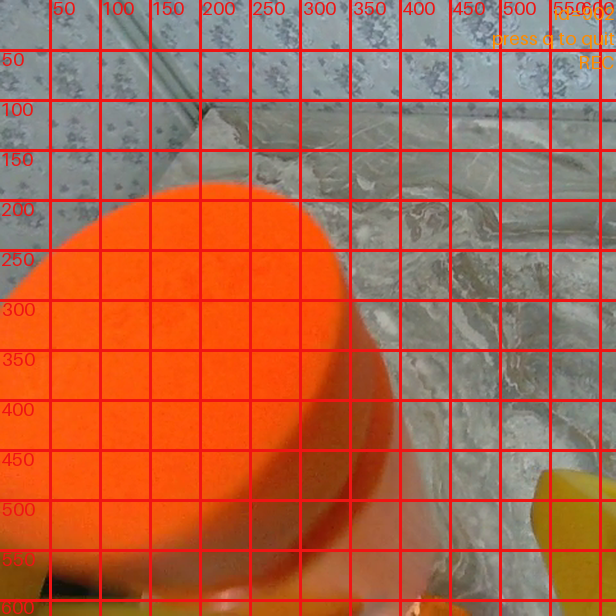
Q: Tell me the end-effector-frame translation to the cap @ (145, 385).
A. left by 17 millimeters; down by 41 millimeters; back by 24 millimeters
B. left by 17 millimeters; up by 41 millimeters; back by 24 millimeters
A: B
